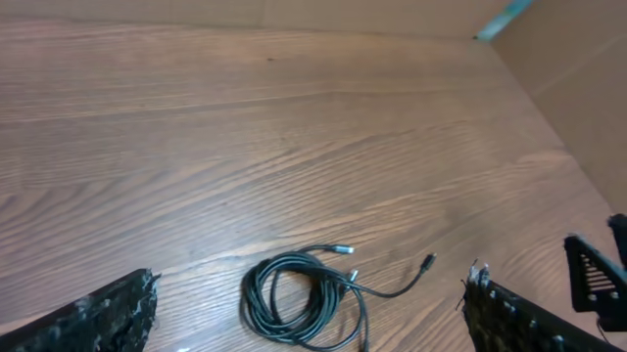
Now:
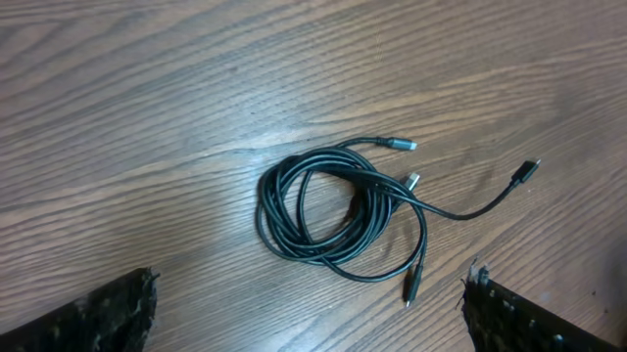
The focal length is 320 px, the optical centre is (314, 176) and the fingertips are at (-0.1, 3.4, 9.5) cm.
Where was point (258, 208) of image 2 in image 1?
[242, 299]
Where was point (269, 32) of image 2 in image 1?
[248, 179]
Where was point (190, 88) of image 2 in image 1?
[195, 216]
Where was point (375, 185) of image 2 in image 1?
[325, 276]
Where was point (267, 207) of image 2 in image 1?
[250, 298]
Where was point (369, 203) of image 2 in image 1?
[322, 292]
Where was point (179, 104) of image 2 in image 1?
[188, 227]
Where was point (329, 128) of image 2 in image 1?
[291, 240]
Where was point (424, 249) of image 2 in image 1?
[368, 324]
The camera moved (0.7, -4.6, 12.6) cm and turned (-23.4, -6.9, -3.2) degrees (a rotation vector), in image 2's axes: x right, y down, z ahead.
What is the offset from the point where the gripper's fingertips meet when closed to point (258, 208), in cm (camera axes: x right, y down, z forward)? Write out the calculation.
Same point in image 1: (242, 299)
Lens distortion: small
Corrected for the turn = (242, 299) rotated by (23.4, 6.9, 3.2) degrees = (283, 159)
Disparity in y = 159 - 208 = -49 px
Pixels from centre = 159 - 176 = -17 px
Depth = (focal length * move down - pixels from centre * move ahead) / disparity = (320 * (-4.6) - (-17) * 12.6) / (-49) = (-1472 - (-214.2)) / (-49) = -1257.8 / (-49) = 25.7 cm
Right of the camera = (x - centre x) * depth / focal length = (258 - 314) * 25.7 / 320 = -4.5 cm
Down from the camera = (y - centre y) * depth / focal length = (208 - 176) * 25.7 / 320 = 2.6 cm
From the fingertips = (right, down, depth) - fingertips = (-4.5, 2.6, 25.7) - (-0.1, 3.4, 9.5) = (-4.4, -0.8, 16.2) cm
Would the fingertips close on that exact spot? no
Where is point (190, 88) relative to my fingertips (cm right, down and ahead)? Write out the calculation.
Same point in image 1: (195, 216)
Lens distortion: small
Corrected for the turn = (195, 216) rotated by (23.4, 6.9, 3.2) degrees = (236, 78)
Disparity in x = 236 - 190 = 46 px
Pixels from centre = 236 - 314 = -78 px
Depth = (focal length * move right - pixels from centre * move ahead) / disparity = (320 * 0.7 - (-78) * 12.6) / 46 = (224 - (-982.8)) / 46 = 1206.8 / 46 = 26.2 cm
Right of the camera = (x - centre x) * depth / focal length = (190 - 314) * 26.2 / 320 = -10.2 cm
Down from the camera = (y - centre y) * depth / focal length = (88 - 176) * 26.2 / 320 = -7.2 cm
From the fingertips = (right, down, depth) - fingertips = (-10.2, -7.2, 26.2) - (-0.1, 3.4, 9.5) = (-10.1, -10.6, 16.7) cm
Would the fingertips close on that exact spot? no
